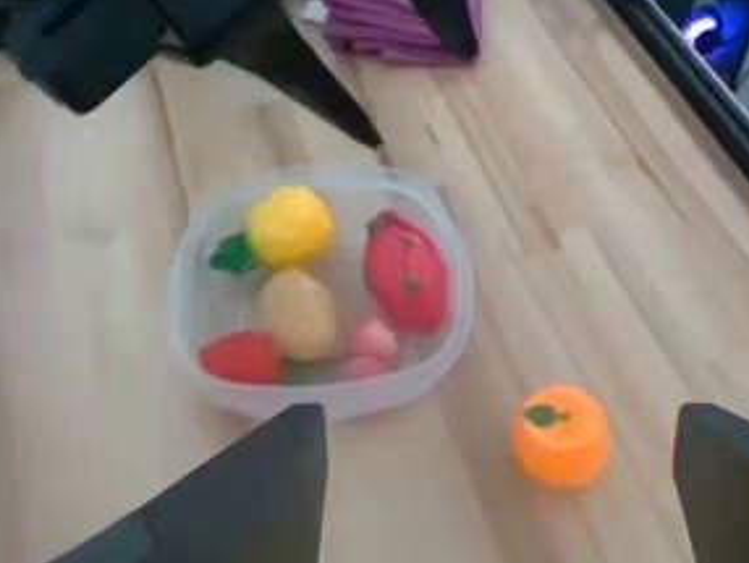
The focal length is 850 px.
[request] To carry something from the orange toy fruit at (564,441) over to the red toy fruit at (407,281), which direction in the camera image does the arm travel, left or right?
[reply] Left
[request] If the orange toy fruit at (564,441) slid into the red toy fruit at (407,281), which way would the red toy fruit at (407,281) get knocked from the camera's view, right or left?
[reply] Left
[request] Trimming the image from the top edge downward, which of the orange toy fruit at (564,441) or the red toy fruit at (407,281) stays visible longer?
[reply] The orange toy fruit
